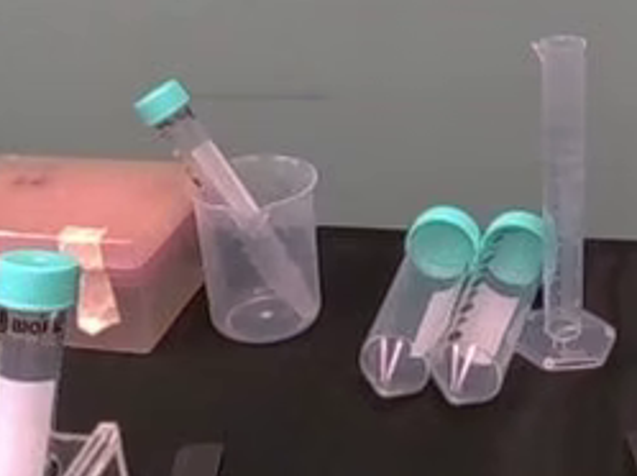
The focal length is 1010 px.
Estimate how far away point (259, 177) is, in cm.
45.3
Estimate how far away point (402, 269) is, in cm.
46.4
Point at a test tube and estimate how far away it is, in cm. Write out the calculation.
Position in the image: (443, 241)
Edges: (390, 290), (451, 315)
Span in pixels = sqrt((451 - 390)**2 + (315 - 290)**2) = 66 px
Real span ~ 2.9 cm
Distance from the camera = focal length * real span / span in pixels = 1010 * 2.9 / 66 = 44.4 cm
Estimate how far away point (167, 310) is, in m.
0.450
